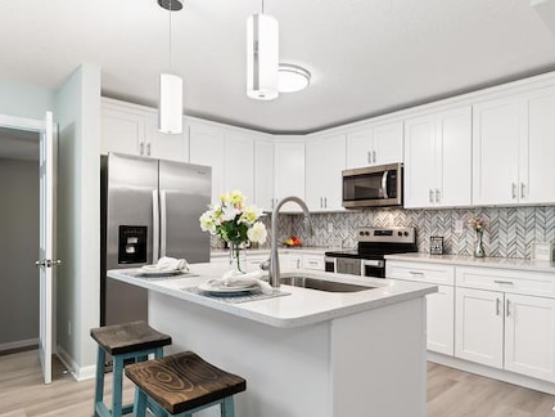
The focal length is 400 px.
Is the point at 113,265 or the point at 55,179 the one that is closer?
the point at 113,265

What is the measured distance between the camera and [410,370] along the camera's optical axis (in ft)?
5.58

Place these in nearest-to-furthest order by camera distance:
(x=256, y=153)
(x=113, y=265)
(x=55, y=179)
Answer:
(x=113, y=265) → (x=55, y=179) → (x=256, y=153)

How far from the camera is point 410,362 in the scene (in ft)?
5.58

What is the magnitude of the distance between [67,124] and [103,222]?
0.94 metres

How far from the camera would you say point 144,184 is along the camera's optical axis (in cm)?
361

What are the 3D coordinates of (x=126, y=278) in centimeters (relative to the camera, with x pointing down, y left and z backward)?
(38, 81, -223)

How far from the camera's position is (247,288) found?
1597mm

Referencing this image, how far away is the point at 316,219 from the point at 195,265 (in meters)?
3.00

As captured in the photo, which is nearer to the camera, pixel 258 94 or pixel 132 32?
pixel 258 94

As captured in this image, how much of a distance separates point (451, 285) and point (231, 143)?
294cm

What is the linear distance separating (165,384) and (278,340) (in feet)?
1.50

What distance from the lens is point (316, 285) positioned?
224 centimetres

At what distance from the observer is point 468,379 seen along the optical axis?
3053mm

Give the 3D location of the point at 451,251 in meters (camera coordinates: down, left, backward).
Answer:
(0.45, -1.80, -3.93)

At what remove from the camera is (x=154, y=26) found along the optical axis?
261cm

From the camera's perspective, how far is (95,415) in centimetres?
234

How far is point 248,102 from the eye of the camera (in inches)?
161

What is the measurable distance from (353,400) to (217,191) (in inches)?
139

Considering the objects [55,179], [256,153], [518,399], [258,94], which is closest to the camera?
[258,94]

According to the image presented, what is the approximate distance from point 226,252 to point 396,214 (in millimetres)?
2000

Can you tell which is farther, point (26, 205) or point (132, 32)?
point (26, 205)

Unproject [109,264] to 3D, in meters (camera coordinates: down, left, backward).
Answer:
(0.47, 1.37, -3.40)
